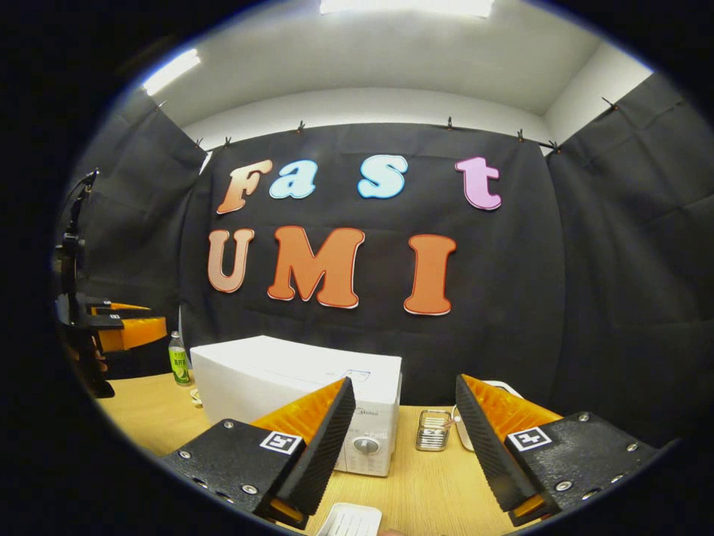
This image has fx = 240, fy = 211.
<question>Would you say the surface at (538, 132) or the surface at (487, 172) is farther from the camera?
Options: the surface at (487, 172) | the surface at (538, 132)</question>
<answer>the surface at (538, 132)</answer>
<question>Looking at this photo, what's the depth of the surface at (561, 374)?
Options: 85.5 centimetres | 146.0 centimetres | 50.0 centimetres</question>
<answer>50.0 centimetres</answer>
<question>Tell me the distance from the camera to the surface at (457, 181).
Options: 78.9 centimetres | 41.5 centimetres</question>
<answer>78.9 centimetres</answer>
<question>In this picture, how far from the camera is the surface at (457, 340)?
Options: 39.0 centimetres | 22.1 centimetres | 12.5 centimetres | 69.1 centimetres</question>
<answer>69.1 centimetres</answer>
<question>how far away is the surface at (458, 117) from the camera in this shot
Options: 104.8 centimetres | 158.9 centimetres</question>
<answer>158.9 centimetres</answer>
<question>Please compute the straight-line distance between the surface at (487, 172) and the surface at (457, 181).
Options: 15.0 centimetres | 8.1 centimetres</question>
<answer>15.0 centimetres</answer>
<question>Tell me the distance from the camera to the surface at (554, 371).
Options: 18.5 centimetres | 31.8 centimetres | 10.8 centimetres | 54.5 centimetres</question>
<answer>54.5 centimetres</answer>
